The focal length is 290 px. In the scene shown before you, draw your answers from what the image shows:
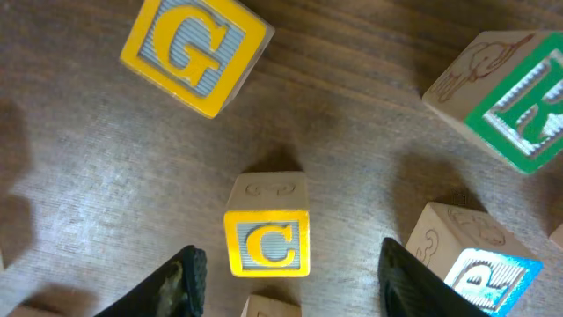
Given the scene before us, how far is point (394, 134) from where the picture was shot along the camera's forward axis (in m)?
0.11

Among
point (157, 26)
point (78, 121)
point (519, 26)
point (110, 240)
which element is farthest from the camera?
point (110, 240)

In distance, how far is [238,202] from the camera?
102 millimetres

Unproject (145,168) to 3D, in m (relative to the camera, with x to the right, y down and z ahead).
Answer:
(-0.060, 0.004, 0.126)

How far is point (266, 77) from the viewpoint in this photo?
0.11 metres

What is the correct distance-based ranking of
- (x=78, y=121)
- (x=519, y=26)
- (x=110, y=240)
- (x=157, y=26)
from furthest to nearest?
(x=110, y=240) → (x=78, y=121) → (x=519, y=26) → (x=157, y=26)

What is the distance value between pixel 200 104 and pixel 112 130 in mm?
61

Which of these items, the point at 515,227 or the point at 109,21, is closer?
the point at 109,21

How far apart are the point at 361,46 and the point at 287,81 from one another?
0.03 metres

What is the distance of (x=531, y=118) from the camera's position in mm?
77

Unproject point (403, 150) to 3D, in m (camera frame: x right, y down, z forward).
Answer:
(0.050, -0.004, 0.117)

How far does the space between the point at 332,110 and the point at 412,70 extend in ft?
0.10

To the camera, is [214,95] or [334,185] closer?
[214,95]

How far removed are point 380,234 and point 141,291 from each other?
10.5 centimetres

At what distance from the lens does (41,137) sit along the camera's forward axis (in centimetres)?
12.3

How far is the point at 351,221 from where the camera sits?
131mm

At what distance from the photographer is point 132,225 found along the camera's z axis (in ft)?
0.45

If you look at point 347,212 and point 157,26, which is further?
point 347,212

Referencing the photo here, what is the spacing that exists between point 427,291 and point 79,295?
18.1cm

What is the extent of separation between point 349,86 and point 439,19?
37mm

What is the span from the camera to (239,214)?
96 mm

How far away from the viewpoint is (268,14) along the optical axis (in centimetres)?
10.0

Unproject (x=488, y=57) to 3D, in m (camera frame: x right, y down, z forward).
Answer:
(0.062, -0.031, 0.085)
